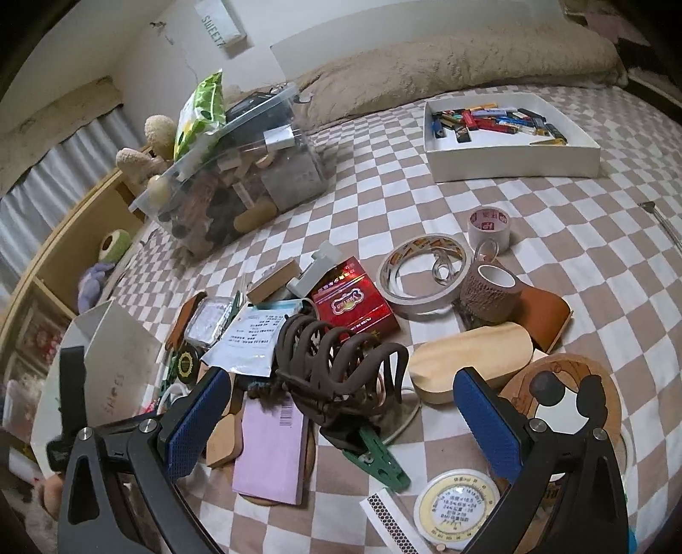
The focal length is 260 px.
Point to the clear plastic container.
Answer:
(239, 179)

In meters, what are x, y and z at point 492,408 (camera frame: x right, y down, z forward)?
(0.052, 0.040, 0.075)

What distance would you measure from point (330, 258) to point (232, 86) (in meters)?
1.16

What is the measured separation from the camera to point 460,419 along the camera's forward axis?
149 mm

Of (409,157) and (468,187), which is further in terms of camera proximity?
(409,157)

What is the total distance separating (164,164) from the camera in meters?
0.35

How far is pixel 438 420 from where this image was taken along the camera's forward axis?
0.511 feet

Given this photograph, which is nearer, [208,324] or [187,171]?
[208,324]

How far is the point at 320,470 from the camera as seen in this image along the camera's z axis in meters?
0.16

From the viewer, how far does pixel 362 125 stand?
0.61 meters

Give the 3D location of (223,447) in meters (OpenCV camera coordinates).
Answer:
(-0.105, 0.135, 0.184)

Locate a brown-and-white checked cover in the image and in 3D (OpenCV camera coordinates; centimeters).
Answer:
[384,179], at (6.5, -18.0, 38.7)

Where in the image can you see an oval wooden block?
[469, 362]

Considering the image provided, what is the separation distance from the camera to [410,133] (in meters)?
0.47

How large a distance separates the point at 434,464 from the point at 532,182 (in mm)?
345

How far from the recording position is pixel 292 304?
10.20 inches

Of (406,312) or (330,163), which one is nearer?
(406,312)

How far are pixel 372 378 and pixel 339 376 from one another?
20 millimetres

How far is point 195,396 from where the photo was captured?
82 mm
